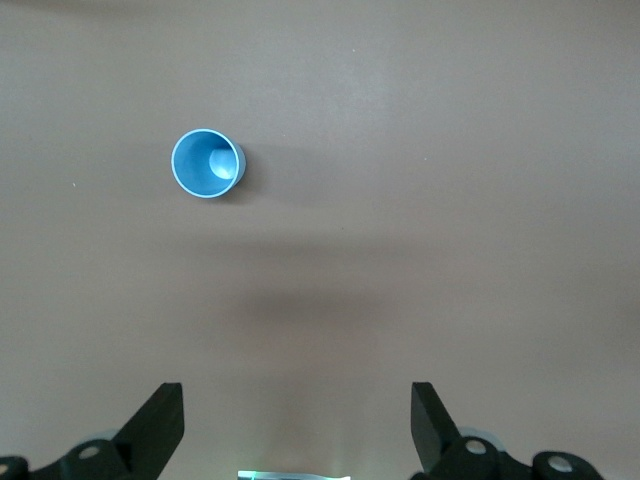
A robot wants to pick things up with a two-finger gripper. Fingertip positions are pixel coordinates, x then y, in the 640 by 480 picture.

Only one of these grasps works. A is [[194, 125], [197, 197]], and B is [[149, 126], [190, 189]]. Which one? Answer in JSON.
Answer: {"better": "A", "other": "finger_hits_object"}

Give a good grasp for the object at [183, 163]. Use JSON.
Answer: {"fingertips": [[202, 126], [218, 198]]}

